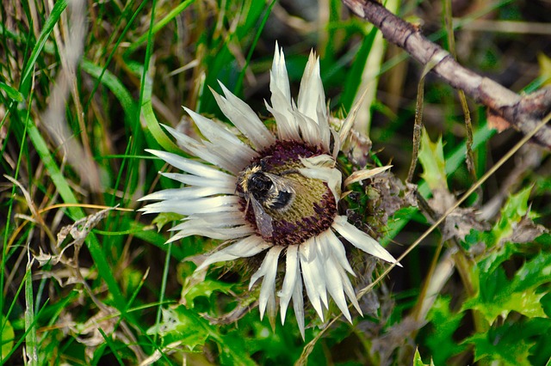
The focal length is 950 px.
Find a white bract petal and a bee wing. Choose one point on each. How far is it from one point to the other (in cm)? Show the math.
White bract petal: at (191, 166), depth ~ 26.1 cm
Bee wing: at (263, 219), depth ~ 24.9 cm
Offset in the image plane ~ 2.4 cm
Depth offset = 26.1 - 24.9 = 1.2 cm
Straight-line distance = sqrt(offset in the image plane**2 + depth offset**2) = sqrt(2.4**2 + 1.2**2) = 2.7 cm
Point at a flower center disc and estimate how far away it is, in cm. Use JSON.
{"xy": [285, 195], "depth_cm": 25.0}
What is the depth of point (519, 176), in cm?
32.5
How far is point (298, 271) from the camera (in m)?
0.25
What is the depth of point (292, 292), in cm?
24.2
